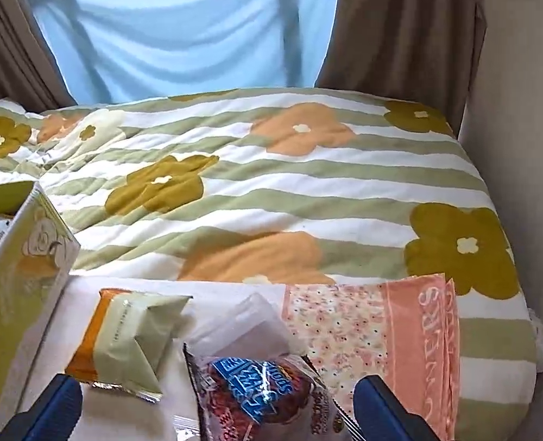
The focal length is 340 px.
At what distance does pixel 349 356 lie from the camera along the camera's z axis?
0.948 feet

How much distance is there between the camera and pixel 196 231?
0.634m

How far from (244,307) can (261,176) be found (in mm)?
521

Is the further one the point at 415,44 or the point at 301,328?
the point at 415,44

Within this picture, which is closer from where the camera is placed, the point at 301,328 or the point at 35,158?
the point at 301,328

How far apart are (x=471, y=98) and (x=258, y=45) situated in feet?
2.792

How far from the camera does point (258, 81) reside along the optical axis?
1382mm

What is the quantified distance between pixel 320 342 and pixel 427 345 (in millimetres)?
109

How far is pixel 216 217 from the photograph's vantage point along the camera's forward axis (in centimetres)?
67.2

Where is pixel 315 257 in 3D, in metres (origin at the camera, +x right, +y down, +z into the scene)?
(0.082, 0.066, 0.607)

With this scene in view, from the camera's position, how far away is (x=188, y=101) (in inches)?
42.48

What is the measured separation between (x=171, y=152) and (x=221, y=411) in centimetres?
82.7

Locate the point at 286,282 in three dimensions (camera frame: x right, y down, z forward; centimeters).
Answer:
(2.7, 10.7, 57.1)

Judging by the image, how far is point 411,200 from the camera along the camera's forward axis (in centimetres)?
70.2

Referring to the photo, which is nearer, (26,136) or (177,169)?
(177,169)

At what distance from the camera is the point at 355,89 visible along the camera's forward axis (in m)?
1.195

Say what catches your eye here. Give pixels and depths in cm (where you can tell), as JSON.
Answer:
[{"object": "clear white pack", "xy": [247, 321]}, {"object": "pink flowered towel", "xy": [389, 327], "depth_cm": 30.9}, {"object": "yellow-green cardboard box", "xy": [7, 333], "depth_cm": 23.7}]

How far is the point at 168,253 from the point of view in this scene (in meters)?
0.599
